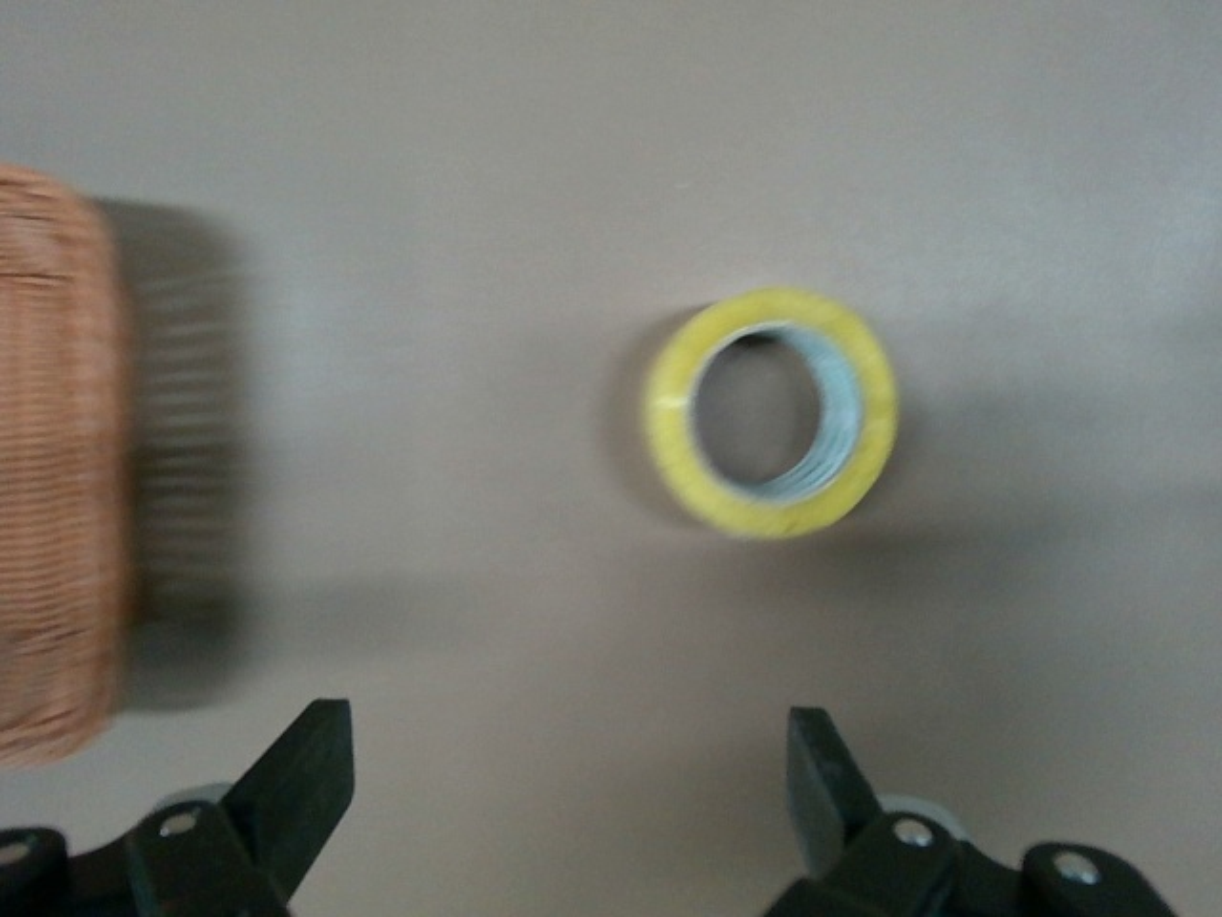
Looking at the picture, what's the actual width of the tape near (842, 354)?
=> 11.9 cm
Where along the depth axis is the brown basket near (62, 319), counting from the camera?
=> 34.0 cm
How far away does the tape near (842, 354) sit from the point where this was shot?
=> 34.3 cm
From the brown basket near (62, 319), how far is the tape near (842, 354)?
=> 36.2 cm
